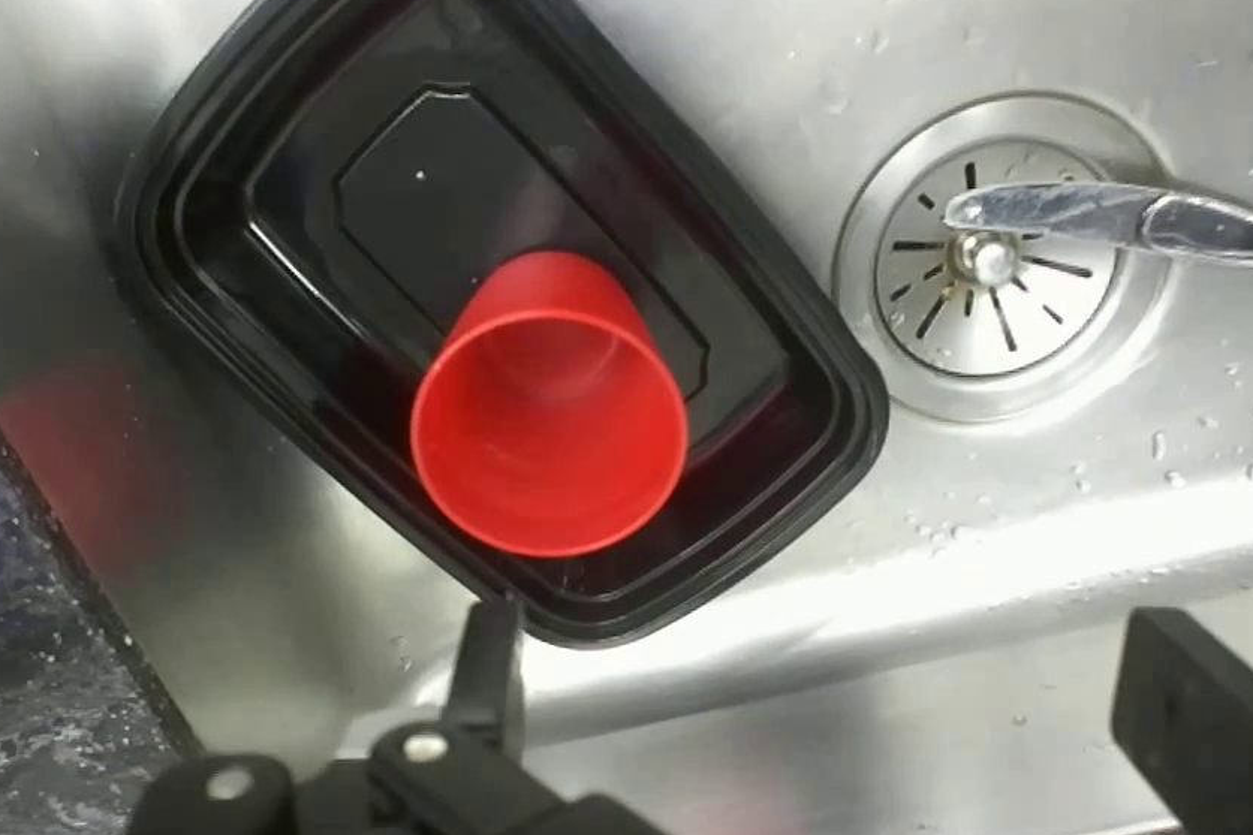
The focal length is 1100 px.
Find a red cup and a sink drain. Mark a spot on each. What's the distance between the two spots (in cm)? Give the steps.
Red cup: pixel (548, 404), depth ≈ 37.9 cm
Sink drain: pixel (994, 319), depth ≈ 38.9 cm
Gap across the image ≈ 16.0 cm
Depth gap = 38.9 - 37.9 = 1.0 cm
Distance = √(gap across the image² + depth gap²) = √(16.0² + 1.0²) = 16.0 cm
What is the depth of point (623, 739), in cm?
46.2
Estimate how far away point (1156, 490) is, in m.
0.419
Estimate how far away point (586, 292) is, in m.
0.316
